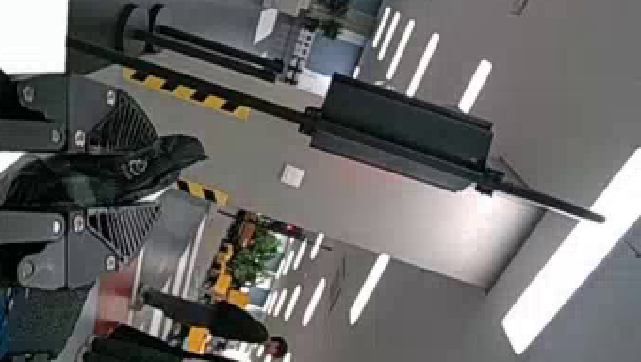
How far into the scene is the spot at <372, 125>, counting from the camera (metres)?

1.7 m.

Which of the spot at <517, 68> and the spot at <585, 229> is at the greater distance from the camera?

The spot at <517, 68>.

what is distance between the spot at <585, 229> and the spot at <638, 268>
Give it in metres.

0.4 m.

